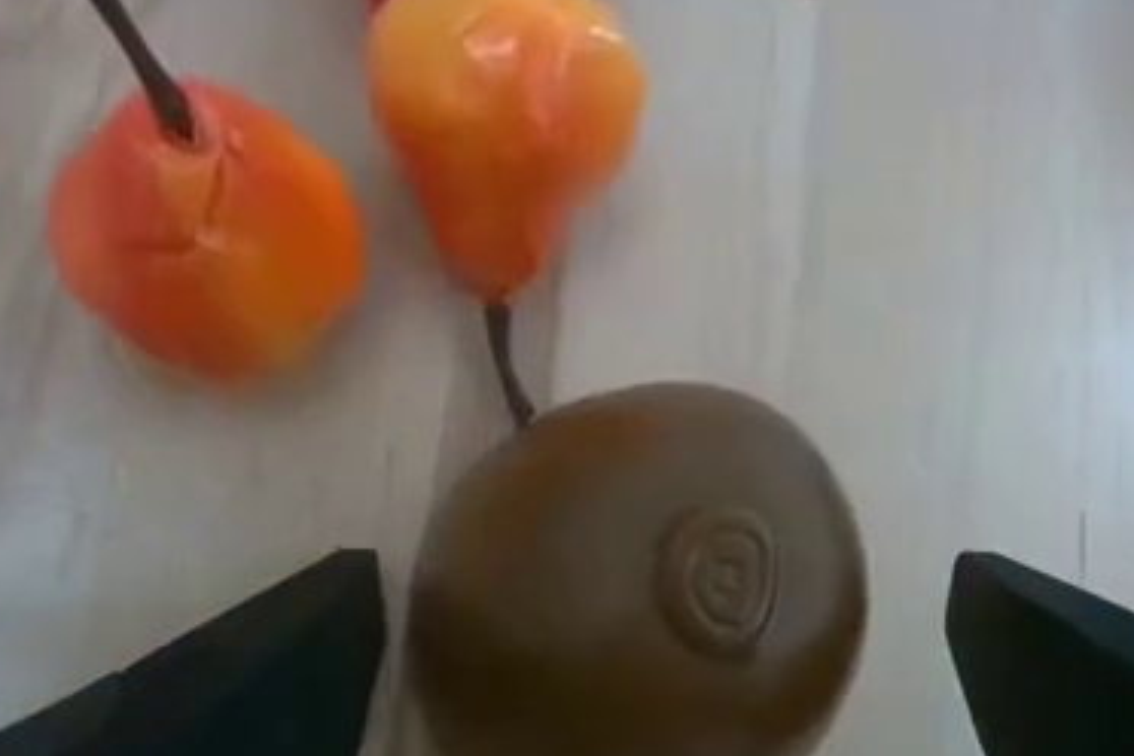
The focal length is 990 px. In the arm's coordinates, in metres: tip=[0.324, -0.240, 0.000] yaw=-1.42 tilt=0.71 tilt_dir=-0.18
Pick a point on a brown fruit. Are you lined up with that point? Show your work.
Brown fruit: pixel (635, 608)
Spot straight below the gripper: (682, 596)
Offset right in the image ~ -0.011 m
Offset up in the image ~ -0.003 m
Image right, in the arm's axes = (cos(yaw), sin(yaw)) = (cos(-1.42), sin(-1.42)) = (0.150, -0.989)
Image up, in the arm's axes = (-sin(yaw), cos(yaw)) = (0.989, 0.150)
Move = offset right * image right + offset up * image up = -0.011 * (0.150, -0.989) + (-0.003) * (0.989, 0.150) = (-0.005, 0.010) m
Goal = tip + move = (0.324, -0.240) + (-0.005, 0.010) = (0.319, -0.230) m
Length of the move = sqrt((-0.005)**2 + 0.010**2) = 0.011 m
Lined up (within 0.02 m)? 0.011 < 0.02, so yes
